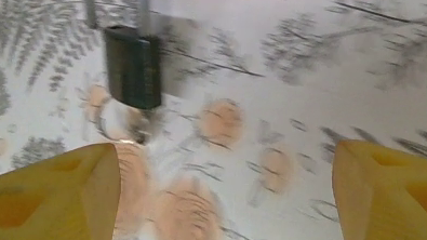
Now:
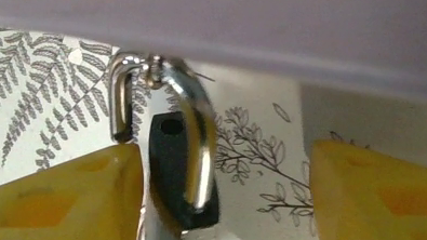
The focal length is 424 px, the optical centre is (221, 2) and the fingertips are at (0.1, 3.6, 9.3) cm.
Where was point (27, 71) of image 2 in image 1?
[50, 30]
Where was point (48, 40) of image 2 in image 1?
[65, 8]
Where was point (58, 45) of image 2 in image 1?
[72, 10]
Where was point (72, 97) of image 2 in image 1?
[77, 40]
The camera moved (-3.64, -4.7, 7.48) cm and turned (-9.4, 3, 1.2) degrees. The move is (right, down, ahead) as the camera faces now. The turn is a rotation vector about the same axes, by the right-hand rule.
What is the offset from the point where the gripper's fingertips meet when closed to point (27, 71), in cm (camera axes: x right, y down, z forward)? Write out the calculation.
Match in image 1: (50, 30)
Lens distortion: small
Without the rotation = (50, 30) rotated by (9.4, -3, -1.2) degrees = (23, -36)
Disparity in y = -36 - 71 = -107 px
Pixels from centre = -36 - 2 = -38 px
Depth = (focal length · move down - pixels from centre · move ahead) / disparity = (424 · (-4.7) - (-38) · 7.48) / (-107) = (-1992.8 - (-284.24)) / (-107) = -1708.56 / (-107) = 16.0 cm
Right of the camera = (x - centre x) · depth / focal length = (27 - 221) · 16.0 / 424 = -7.3 cm
Down from the camera = (y - centre y) · depth / focal length = (71 - 2) · 16.0 / 424 = 2.6 cm
Offset = (right, down, depth) - fingertips = (-7.3, 2.6, 16.0) - (0.1, 3.6, 9.3) = (-7.4, -1.0, 6.7) cm
If I closed now, would that point be between the fingertips? no
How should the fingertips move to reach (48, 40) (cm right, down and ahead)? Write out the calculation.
Match in image 1: (65, 8)
Lens distortion: small
Without the rotation = (65, 8) rotated by (9.4, -3, -1.2) degrees = (37, -59)
Disparity in y = -59 - 40 = -99 px
Pixels from centre = -59 - 2 = -61 px
Depth = (focal length · move down - pixels from centre · move ahead) / disparity = (424 · (-4.7) - (-61) · 7.48) / (-99) = (-1992.8 - (-456.28)) / (-99) = -1536.52 / (-99) = 15.5 cm
Right of the camera = (x - centre x) · depth / focal length = (48 - 221) · 15.5 / 424 = -6.3 cm
Down from the camera = (y - centre y) · depth / focal length = (40 - 2) · 15.5 / 424 = 1.4 cm
Offset = (right, down, depth) - fingertips = (-6.3, 1.4, 15.5) - (0.1, 3.6, 9.3) = (-6.4, -2.2, 6.2) cm
If I closed now, would that point be between the fingertips? no
